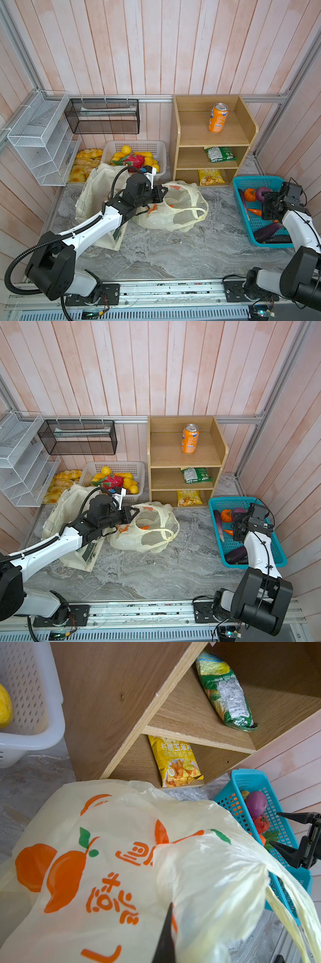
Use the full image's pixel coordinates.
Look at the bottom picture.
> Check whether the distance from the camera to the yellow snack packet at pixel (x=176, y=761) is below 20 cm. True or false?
false
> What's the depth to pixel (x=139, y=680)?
16.2 cm
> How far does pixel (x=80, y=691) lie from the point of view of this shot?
25.4 cm
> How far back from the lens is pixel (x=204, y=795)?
50.4 cm
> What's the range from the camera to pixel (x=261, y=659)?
35.1 cm
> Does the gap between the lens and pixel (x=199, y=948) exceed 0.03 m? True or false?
true
